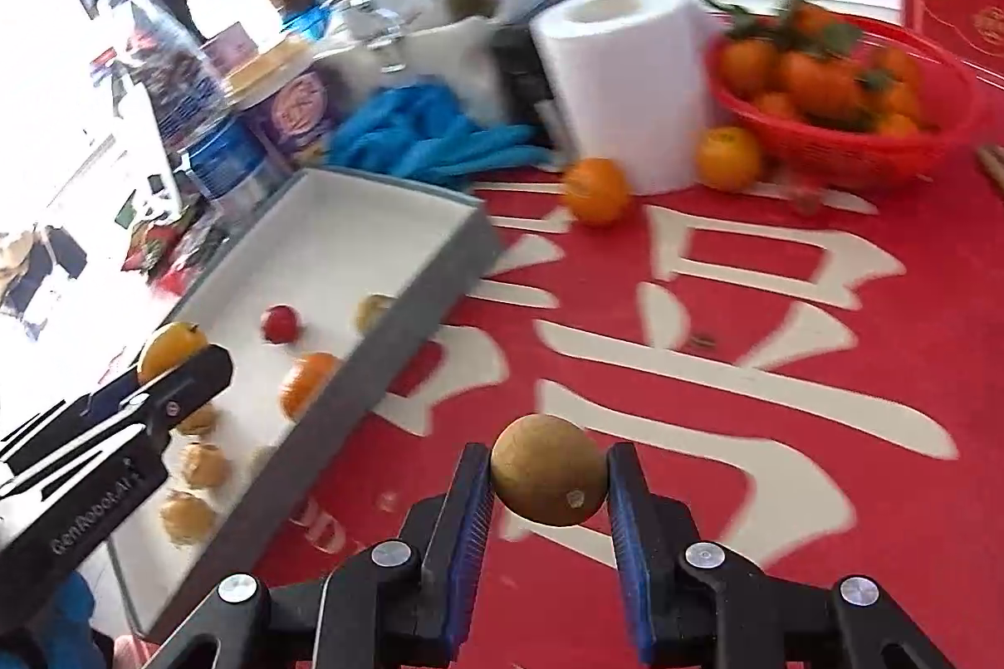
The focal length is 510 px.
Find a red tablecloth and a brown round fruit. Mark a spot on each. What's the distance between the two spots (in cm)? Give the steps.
Red tablecloth: pixel (836, 423), depth ≈ 16.9 cm
Brown round fruit: pixel (550, 481), depth ≈ 10.4 cm
Offset in the image plane ≈ 10.7 cm
Depth offset = 16.9 − 10.4 = 6.5 cm
Total distance = √(offset in the image plane² + depth offset²) = √(10.7² + 6.5²) = 12.5 cm
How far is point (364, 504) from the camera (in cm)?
20.8
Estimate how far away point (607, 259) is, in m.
0.253
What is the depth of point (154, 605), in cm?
19.6
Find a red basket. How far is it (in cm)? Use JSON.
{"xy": [853, 149], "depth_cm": 19.3}
